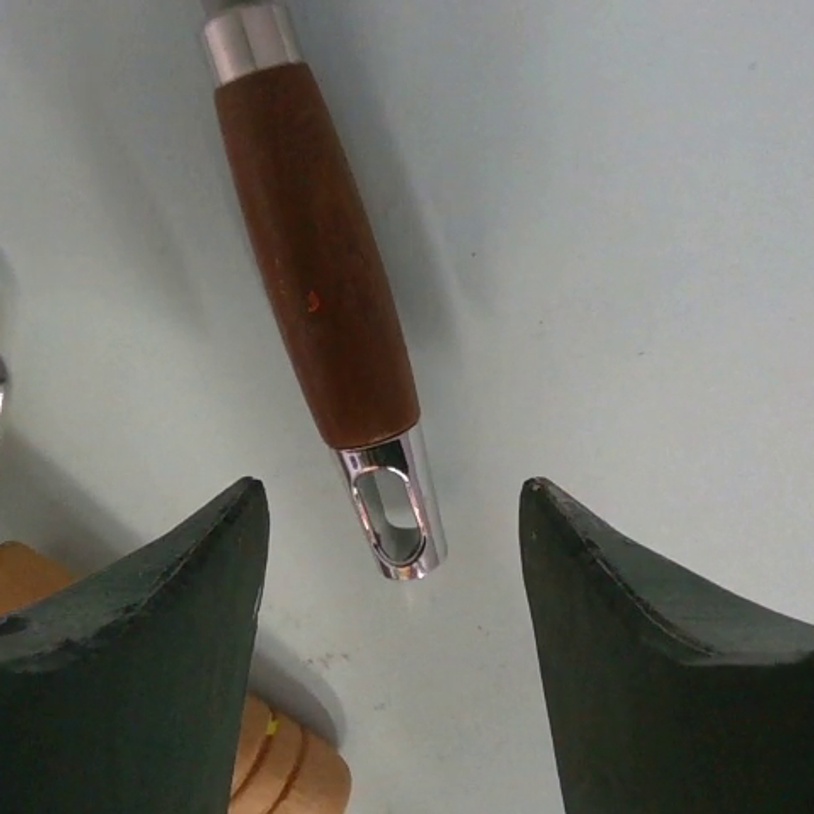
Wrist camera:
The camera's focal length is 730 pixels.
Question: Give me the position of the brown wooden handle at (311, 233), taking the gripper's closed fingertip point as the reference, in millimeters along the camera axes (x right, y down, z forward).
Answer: (-16, -52, -6)

